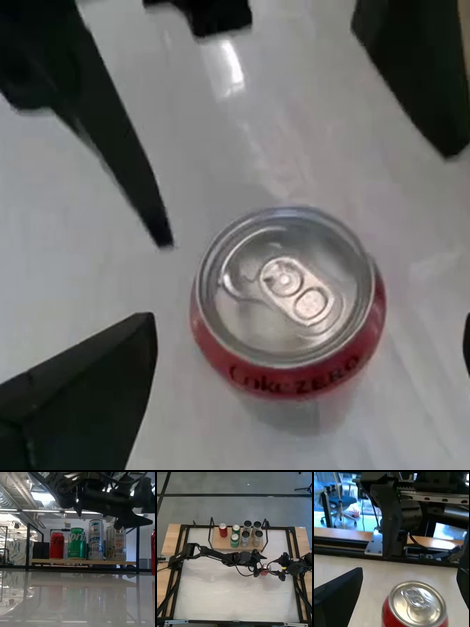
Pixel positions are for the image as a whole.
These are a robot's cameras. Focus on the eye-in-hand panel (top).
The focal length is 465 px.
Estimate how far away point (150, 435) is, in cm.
24.3
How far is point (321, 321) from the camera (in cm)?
13.5
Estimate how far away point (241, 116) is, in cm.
34.2
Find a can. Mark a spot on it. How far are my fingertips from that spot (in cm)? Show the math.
Where the fingertips would meet: pixel (316, 333), depth ≈ 10.9 cm
Can: pixel (288, 323), depth ≈ 13.6 cm
Forward = object depth - fingertip depth = 13.6 - 10.9 = 2.7 cm
Right of the fingertips ≈ -0.5 cm
Down from the fingertips ≈ 0.2 cm
Straight-line distance = sqrt(forward^2 + right^2 + down^2) = sqrt(2.7^2 + (-0.5)^2 + 0.2^2) = 2.8 cm
